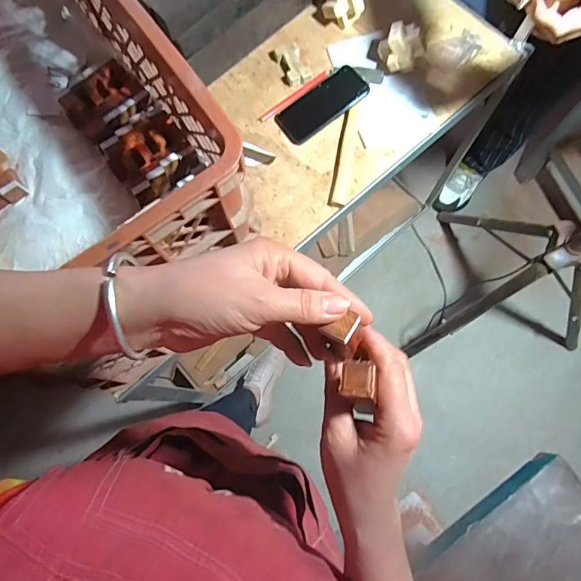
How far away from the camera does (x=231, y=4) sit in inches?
30.32

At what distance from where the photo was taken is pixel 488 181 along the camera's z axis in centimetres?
156.4

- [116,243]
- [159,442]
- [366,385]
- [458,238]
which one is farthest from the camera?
[458,238]

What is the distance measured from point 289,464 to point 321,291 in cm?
30.2

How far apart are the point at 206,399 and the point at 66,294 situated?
92.4 cm

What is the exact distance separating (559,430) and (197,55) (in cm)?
146.2

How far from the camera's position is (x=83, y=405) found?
1.414 meters

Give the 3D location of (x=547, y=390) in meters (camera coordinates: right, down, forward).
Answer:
(0.845, 0.330, 1.399)

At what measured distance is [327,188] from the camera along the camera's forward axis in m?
0.745

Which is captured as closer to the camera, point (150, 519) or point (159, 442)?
point (150, 519)

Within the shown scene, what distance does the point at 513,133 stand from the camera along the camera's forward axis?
1.204 m

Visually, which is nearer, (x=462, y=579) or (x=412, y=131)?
(x=462, y=579)

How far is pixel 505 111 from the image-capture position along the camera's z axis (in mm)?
1174

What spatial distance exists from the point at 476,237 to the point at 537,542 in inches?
44.61

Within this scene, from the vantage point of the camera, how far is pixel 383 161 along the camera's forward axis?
2.460 ft

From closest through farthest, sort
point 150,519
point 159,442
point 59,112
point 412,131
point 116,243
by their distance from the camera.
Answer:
point 150,519, point 116,243, point 159,442, point 59,112, point 412,131

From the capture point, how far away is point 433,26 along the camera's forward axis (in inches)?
32.59

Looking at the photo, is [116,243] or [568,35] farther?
[568,35]

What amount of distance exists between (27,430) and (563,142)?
1.918 metres

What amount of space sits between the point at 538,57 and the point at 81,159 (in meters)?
1.087

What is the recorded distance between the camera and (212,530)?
0.252 m

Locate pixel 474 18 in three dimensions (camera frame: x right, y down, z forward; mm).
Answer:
(343, -508, 801)

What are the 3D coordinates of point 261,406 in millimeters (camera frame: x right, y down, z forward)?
(-89, 356, 1315)
